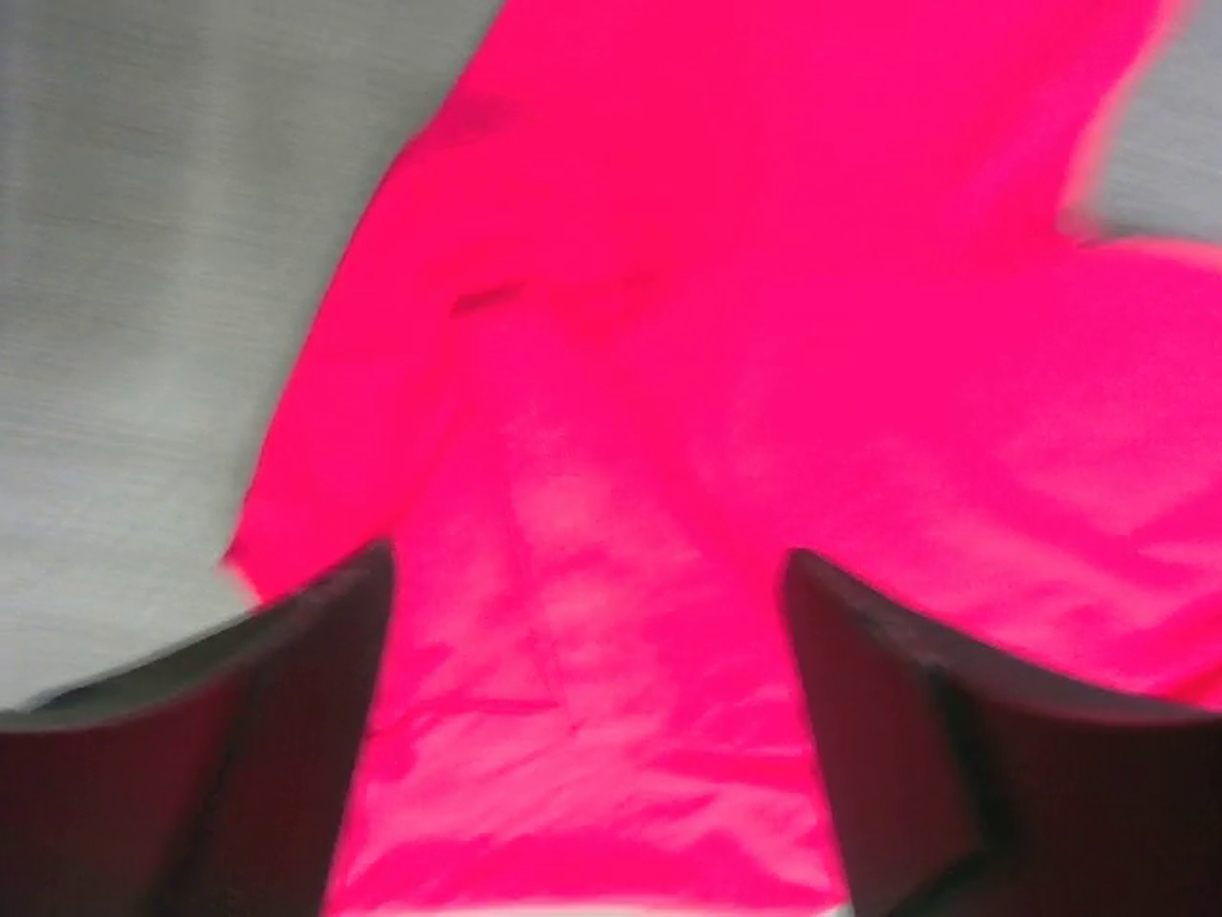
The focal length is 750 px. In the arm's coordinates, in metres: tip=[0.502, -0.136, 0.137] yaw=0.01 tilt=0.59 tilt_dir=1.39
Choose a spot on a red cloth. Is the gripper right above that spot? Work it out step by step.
Red cloth: pixel (718, 285)
Going straight down, the gripper lands at: (559, 422)
Error right in the picture ≈ 0.052 m
Error up in the picture ≈ 0.044 m
Picture right, in the arm's axes = (cos(yaw), sin(yaw)) = (cos(0.01), sin(0.01)) = (1.000, 0.010)
Picture up, in the arm's axes = (-sin(yaw), cos(yaw)) = (-0.010, 1.000)
Move = error right × picture right + error up × picture up = 0.052 × (1.000, 0.010) + 0.044 × (-0.010, 1.000) = (0.052, 0.045) m
Goal = tip + move = (0.502, -0.136) + (0.052, 0.045) = (0.554, -0.091) m
Distance to move = √(0.052² + 0.045²) = 0.069 m
Lined up (within 0.02 m)? 0.069 ≥ 0.02, so no
